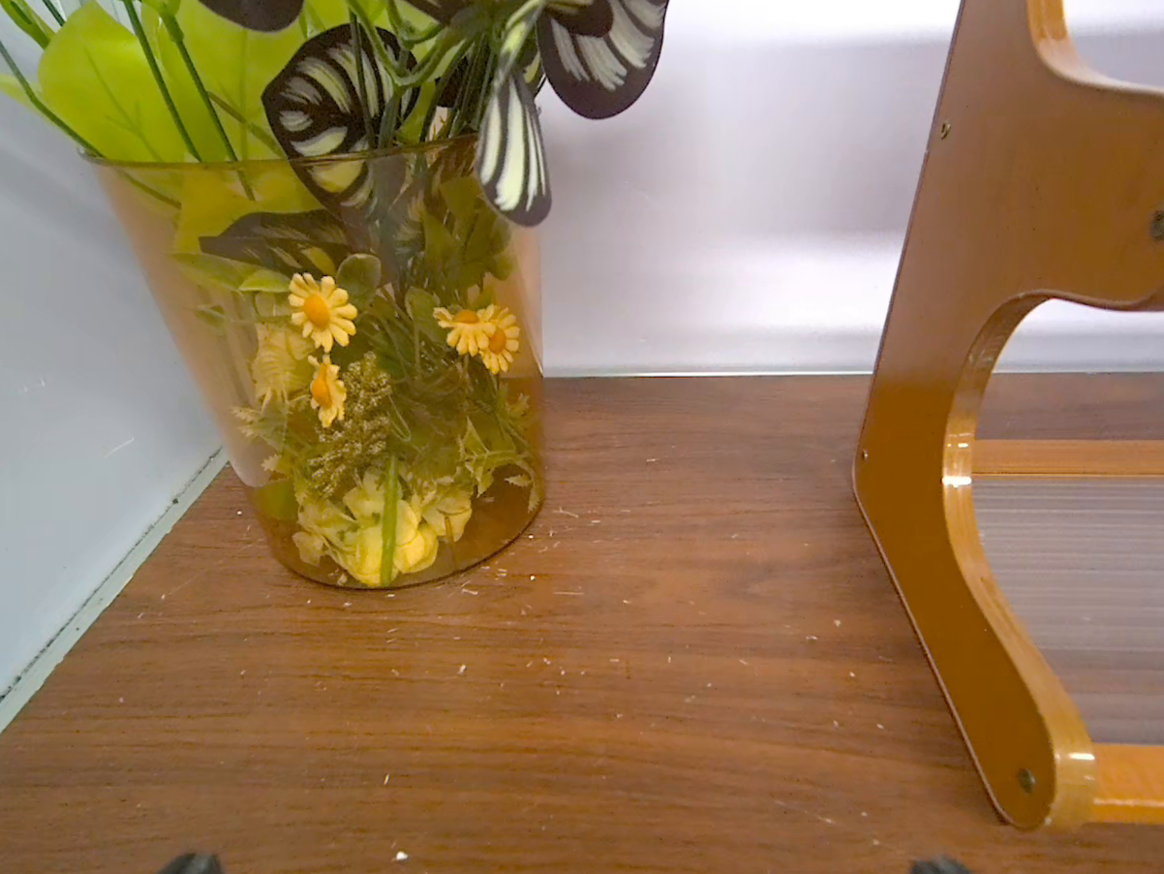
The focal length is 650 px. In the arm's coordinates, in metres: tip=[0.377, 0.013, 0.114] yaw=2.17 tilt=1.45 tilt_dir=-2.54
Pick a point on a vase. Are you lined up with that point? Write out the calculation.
Vase: at (341, 278)
Where the gripper would land if it went straight down: below the image
Offset right in the image ≈ -0.083 m
Offset up in the image ≈ 0.175 m
Image right, in the arm's axes = (cos(yaw), sin(yaw)) = (cos(2.17), sin(2.17)) = (-0.564, 0.826)
Image up, in the arm's axes = (-sin(yaw), cos(yaw)) = (-0.826, -0.564)
Move = offset right · image right + offset up · image up = -0.083 · (-0.564, 0.826) + 0.175 · (-0.826, -0.564) = (-0.098, -0.167) m
Target = tip + move = (0.377, 0.013) + (-0.098, -0.167) = (0.279, -0.154) m
Distance to move = √((-0.098)² + (-0.167)²) = 0.194 m
Lined up (within 0.02 m)? 0.194 ≥ 0.02, so no
